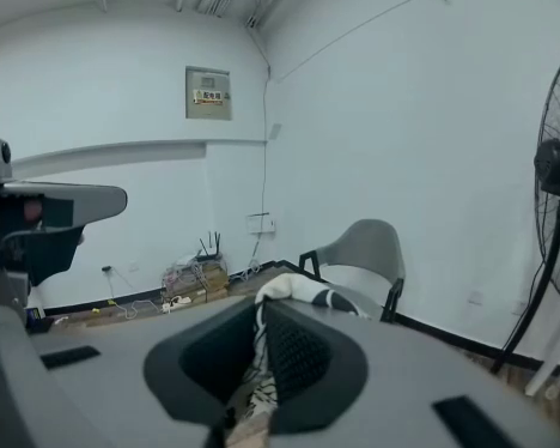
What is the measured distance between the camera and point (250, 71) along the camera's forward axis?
5.319 feet

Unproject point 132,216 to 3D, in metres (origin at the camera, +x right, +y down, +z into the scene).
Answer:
(-1.368, -0.047, 1.360)

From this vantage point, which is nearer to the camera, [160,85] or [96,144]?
[96,144]

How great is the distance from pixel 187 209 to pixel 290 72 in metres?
1.78

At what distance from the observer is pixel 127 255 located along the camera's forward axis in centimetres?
138.1

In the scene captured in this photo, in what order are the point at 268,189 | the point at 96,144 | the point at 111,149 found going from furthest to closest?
the point at 268,189 → the point at 111,149 → the point at 96,144

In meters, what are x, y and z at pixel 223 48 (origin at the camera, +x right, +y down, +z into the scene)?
(-0.575, -1.913, 1.388)

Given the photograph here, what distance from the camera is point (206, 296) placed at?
1.47 meters

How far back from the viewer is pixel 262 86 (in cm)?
173.6

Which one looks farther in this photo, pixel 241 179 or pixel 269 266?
pixel 269 266

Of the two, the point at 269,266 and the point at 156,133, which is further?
the point at 269,266

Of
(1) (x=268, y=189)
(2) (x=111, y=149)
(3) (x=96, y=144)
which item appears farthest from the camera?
(1) (x=268, y=189)

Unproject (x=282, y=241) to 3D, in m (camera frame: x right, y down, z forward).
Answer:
(0.038, 0.212, 2.207)

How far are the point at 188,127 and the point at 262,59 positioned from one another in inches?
51.18

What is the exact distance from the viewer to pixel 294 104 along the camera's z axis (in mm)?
1594

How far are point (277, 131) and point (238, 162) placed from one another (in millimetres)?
572

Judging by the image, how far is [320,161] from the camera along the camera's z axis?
5.028 ft

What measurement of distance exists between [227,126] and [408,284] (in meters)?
2.05

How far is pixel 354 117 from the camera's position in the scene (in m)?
1.18

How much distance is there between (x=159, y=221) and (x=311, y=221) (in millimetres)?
1485

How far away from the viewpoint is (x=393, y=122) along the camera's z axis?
979 mm

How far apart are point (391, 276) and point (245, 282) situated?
149.0cm

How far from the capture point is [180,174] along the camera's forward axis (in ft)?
5.10
